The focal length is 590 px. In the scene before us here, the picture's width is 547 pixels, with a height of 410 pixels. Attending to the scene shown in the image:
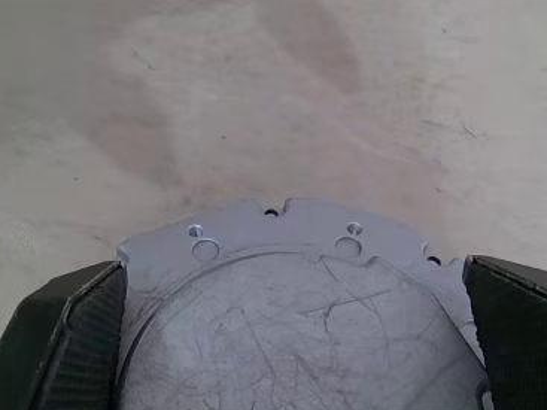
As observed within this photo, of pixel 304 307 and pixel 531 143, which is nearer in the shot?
pixel 304 307

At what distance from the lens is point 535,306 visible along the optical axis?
0.078 metres

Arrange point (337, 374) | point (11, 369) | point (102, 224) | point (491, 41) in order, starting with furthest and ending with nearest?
point (491, 41) → point (102, 224) → point (337, 374) → point (11, 369)

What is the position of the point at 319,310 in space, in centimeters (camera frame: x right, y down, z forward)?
(0.7, 1.7, 9.6)

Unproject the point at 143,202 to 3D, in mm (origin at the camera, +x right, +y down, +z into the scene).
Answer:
(-34, -1, 153)

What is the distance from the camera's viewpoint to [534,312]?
77 mm

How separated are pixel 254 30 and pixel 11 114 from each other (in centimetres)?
8.5

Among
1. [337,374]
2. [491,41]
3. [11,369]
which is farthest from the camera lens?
[491,41]

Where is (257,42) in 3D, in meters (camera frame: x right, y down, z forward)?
(-0.006, -0.054, 0.201)

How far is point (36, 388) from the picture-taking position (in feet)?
0.199

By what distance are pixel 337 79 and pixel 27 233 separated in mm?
105

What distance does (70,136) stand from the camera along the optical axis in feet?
0.550

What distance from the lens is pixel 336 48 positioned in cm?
20.1

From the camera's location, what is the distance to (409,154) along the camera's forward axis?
0.558 ft

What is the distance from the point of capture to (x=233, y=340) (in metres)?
0.092

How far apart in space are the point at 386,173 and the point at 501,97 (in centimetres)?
5.3

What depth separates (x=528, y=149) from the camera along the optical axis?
17.3 cm

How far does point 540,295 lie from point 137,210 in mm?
102

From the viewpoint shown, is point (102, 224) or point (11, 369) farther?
point (102, 224)

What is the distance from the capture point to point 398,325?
0.309 feet

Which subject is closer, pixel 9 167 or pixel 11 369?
pixel 11 369

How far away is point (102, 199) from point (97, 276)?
7.1cm
